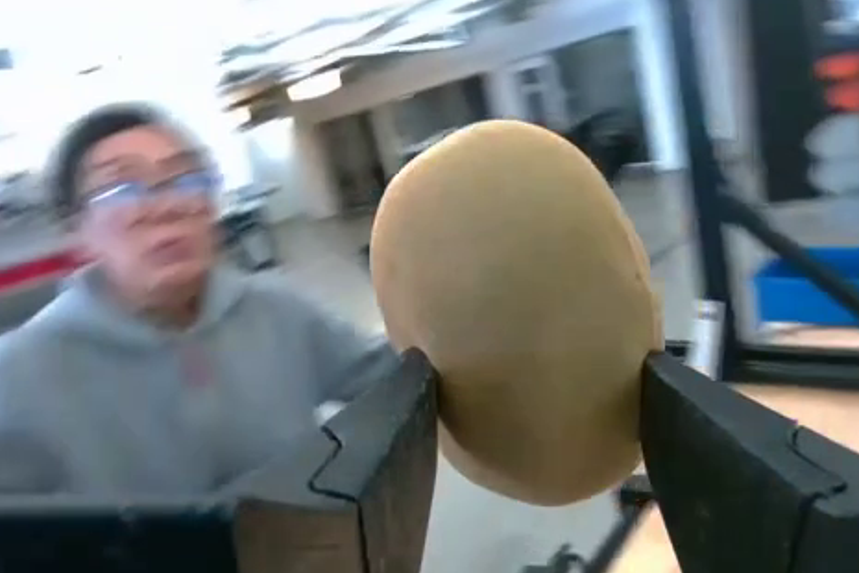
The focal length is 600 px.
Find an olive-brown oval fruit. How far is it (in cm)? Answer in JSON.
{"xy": [507, 254], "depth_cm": 9.1}
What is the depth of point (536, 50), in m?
4.781
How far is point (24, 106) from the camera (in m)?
3.815
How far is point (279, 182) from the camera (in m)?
5.064
